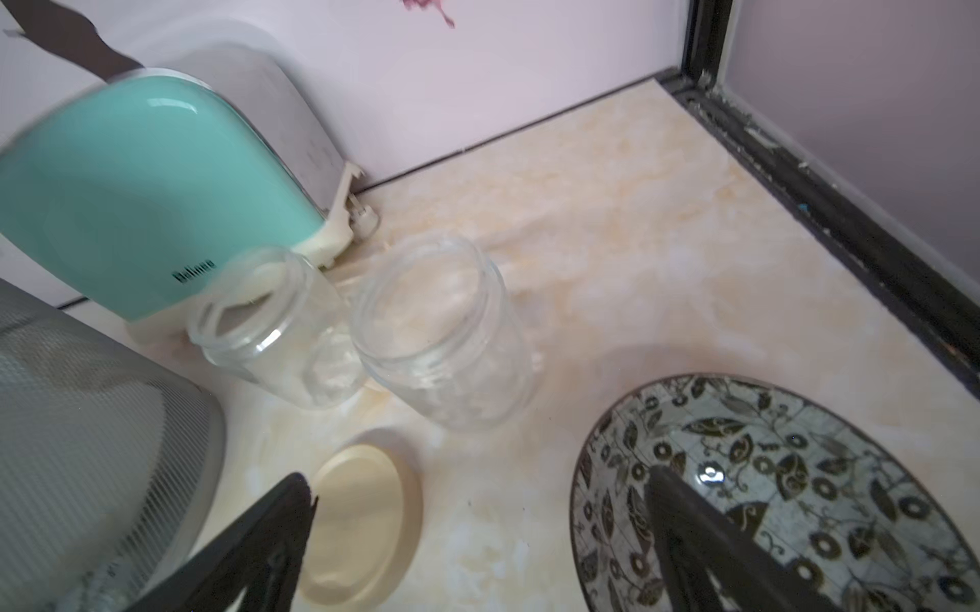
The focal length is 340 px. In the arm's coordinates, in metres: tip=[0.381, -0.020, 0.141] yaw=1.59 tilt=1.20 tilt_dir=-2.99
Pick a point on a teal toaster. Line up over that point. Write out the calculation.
Teal toaster: at (143, 202)
Going straight down, the gripper lands at: (553, 550)
Error right in the picture ~ -0.296 m
Error up in the picture ~ 0.221 m
Picture right, in the arm's axes = (cos(yaw), sin(yaw)) = (cos(1.59), sin(1.59)) = (-0.019, 1.000)
Picture up, in the arm's axes = (-sin(yaw), cos(yaw)) = (-1.000, -0.019)
Move = error right * picture right + error up * picture up = -0.296 * (-0.019, 1.000) + 0.221 * (-1.000, -0.019) = (-0.215, -0.300) m
Goal = tip + move = (0.381, -0.020) + (-0.215, -0.300) = (0.166, -0.320) m
Length of the move = sqrt((-0.215)**2 + (-0.300)**2) = 0.369 m
Lined up before moving (within 0.02 m)? 0.369 >= 0.02, so no
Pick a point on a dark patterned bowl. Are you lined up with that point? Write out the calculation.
Dark patterned bowl: at (785, 477)
Going straight down, the gripper lands at: (553, 550)
Error right in the picture ~ 0.112 m
Error up in the picture ~ 0.021 m
Picture right, in the arm's axes = (cos(yaw), sin(yaw)) = (cos(1.59), sin(1.59)) = (-0.019, 1.000)
Picture up, in the arm's axes = (-sin(yaw), cos(yaw)) = (-1.000, -0.019)
Move = error right * picture right + error up * picture up = 0.112 * (-0.019, 1.000) + 0.021 * (-1.000, -0.019) = (-0.023, 0.112) m
Goal = tip + move = (0.381, -0.020) + (-0.023, 0.112) = (0.358, 0.092) m
Length of the move = sqrt((-0.023)**2 + 0.112**2) = 0.114 m
Lined up (within 0.02 m)? 0.114 >= 0.02, so no
